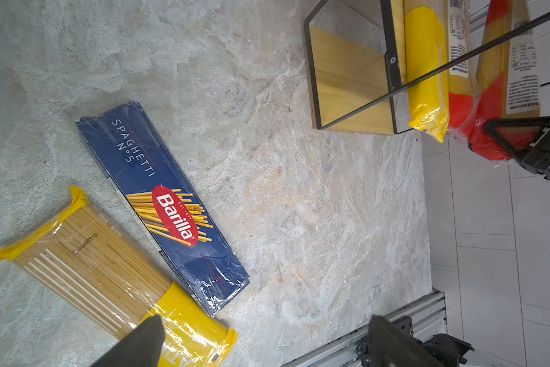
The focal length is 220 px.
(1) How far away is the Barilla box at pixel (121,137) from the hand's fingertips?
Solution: Approx. 26.0 cm
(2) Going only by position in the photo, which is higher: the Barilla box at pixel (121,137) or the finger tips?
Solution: The Barilla box at pixel (121,137)
